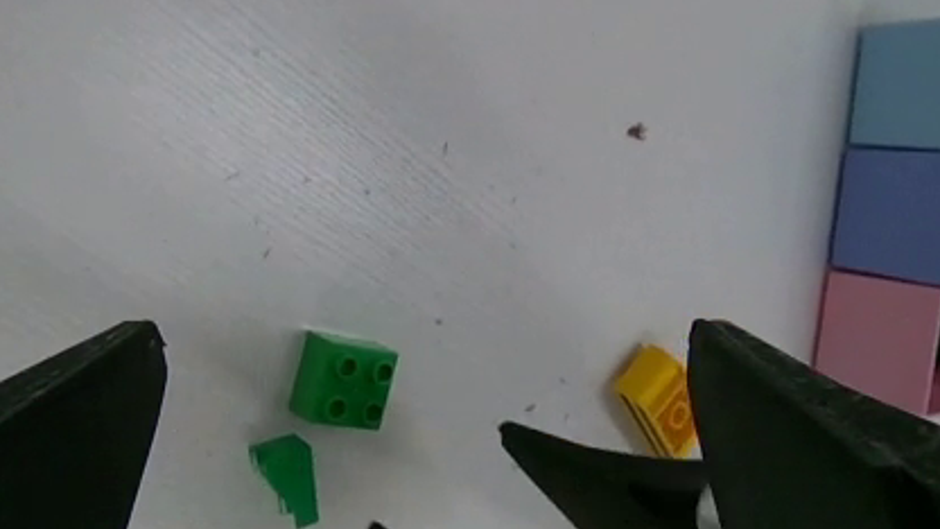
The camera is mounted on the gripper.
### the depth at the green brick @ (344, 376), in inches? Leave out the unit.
12.9

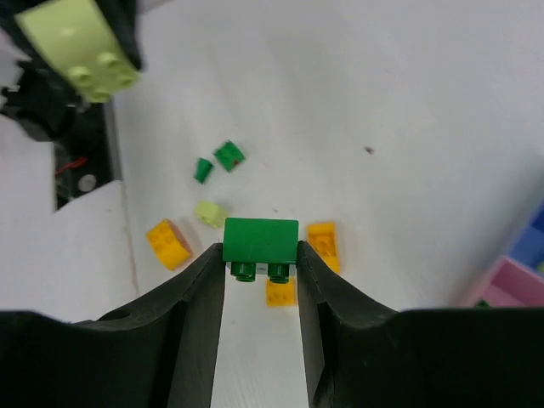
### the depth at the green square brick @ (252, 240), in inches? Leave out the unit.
5.6

